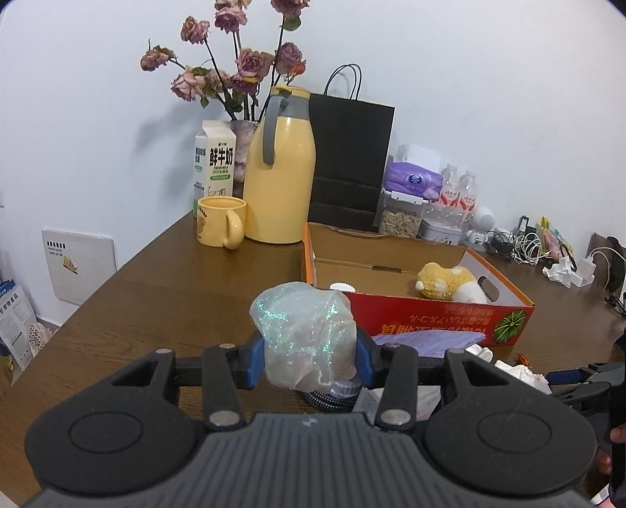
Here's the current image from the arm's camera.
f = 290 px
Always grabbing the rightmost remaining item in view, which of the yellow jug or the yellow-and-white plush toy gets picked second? The yellow jug.
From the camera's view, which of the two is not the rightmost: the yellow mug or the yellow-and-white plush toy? The yellow mug.
